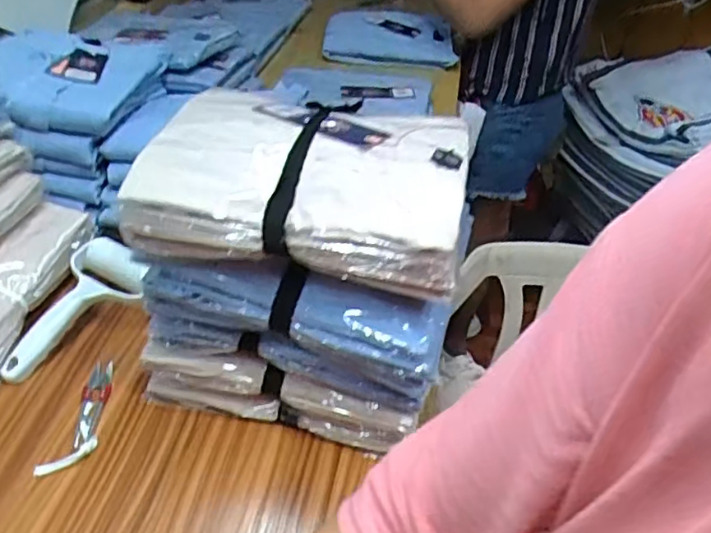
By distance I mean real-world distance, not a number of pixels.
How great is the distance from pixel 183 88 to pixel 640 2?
149.7 centimetres

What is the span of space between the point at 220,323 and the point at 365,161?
182 mm

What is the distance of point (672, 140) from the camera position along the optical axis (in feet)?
5.04

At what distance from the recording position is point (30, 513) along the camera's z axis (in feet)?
1.63

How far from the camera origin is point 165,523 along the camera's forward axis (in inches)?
19.89

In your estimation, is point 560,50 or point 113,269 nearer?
point 113,269

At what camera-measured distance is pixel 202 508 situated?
52.2 centimetres

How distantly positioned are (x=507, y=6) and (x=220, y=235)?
99.9 centimetres

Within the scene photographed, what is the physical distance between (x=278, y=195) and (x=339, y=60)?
0.83 metres

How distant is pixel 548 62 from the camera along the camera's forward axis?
1.26m

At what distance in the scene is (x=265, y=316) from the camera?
499mm

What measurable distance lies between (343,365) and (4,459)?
0.32 meters

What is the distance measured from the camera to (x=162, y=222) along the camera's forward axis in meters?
0.45

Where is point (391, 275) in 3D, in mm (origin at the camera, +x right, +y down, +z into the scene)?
(25, 6, 440)

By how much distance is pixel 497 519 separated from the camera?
0.27 m

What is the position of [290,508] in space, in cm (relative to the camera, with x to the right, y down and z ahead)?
(-5.7, 21.2, 53.1)

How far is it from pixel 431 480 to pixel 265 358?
274 millimetres

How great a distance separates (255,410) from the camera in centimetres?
57.5

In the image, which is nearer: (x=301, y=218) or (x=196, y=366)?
(x=301, y=218)

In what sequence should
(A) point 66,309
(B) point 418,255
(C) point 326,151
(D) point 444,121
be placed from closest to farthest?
1. (B) point 418,255
2. (C) point 326,151
3. (D) point 444,121
4. (A) point 66,309

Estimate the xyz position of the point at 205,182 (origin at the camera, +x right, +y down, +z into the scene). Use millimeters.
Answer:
(-112, -63, 452)

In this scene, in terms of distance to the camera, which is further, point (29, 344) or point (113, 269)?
point (113, 269)

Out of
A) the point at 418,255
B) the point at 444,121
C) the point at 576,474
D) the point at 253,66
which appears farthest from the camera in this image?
the point at 253,66
